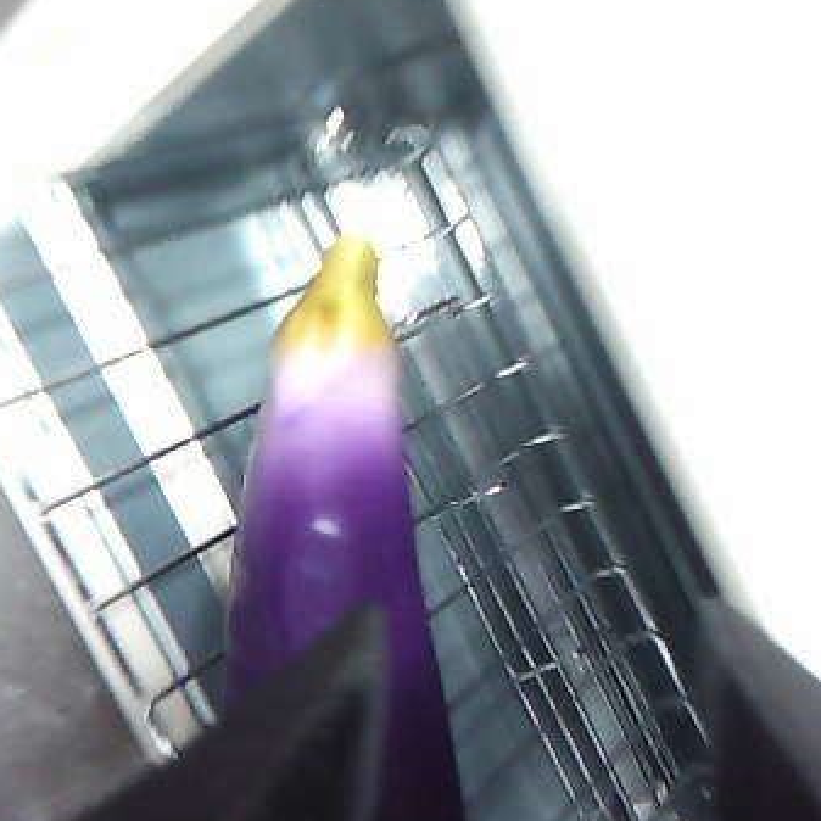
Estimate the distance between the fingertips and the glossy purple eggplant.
109mm.
